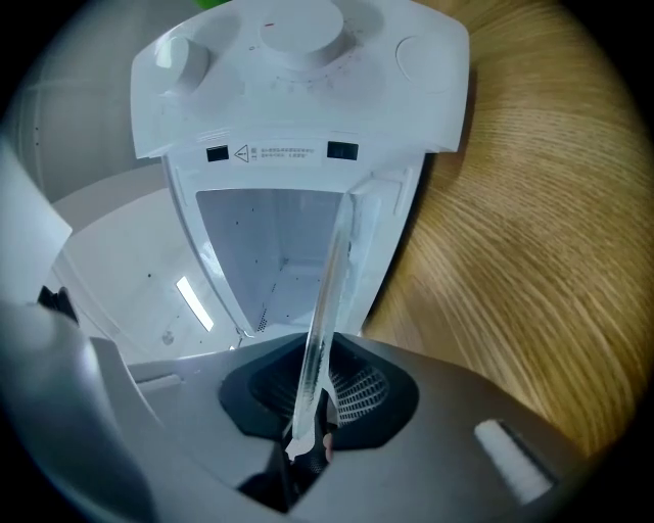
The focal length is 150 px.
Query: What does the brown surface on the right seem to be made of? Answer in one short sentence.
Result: It seems to be made of wood or a wood-grain material.
Query: By how much does the camera's distance to the spot at pixel 408,221 exceed its distance to the spot at pixel 213,177?
Result: By about 4.6 centimeters.
Query: The spot at pixel 437,329 and the spot at pixel 411,231: which of them is farther from the lens?
Result: Farther: the spot at pixel 411,231
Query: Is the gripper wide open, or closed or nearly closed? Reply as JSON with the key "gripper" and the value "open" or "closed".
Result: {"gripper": "closed"}
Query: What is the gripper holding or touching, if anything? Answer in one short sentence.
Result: It seems to be holding or touching a thin, pale, see-through-looking piece seen edge-on.
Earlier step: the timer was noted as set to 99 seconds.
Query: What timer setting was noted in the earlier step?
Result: 99 seconds
Query: Pick the farther one: the warning label located at 275,154 or the spot at pixel 385,253.
Result: the spot at pixel 385,253
